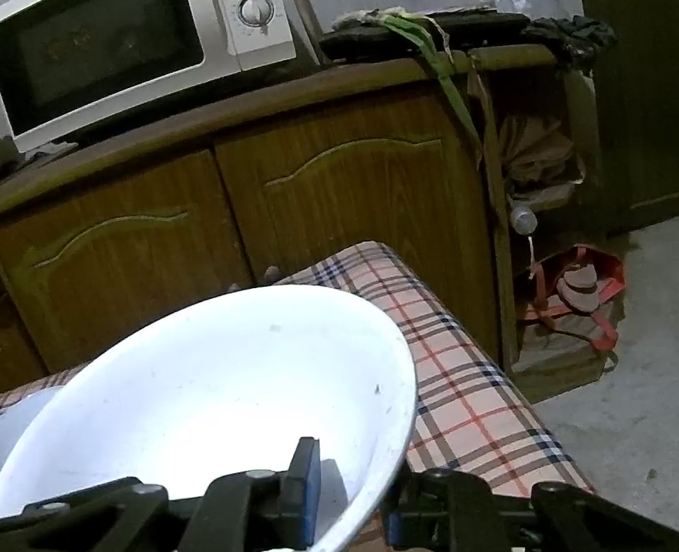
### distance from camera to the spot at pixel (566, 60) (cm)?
69.2 centimeters

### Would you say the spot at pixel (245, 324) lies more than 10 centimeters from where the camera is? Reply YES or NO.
YES

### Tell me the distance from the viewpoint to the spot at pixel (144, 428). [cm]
18.5 centimeters

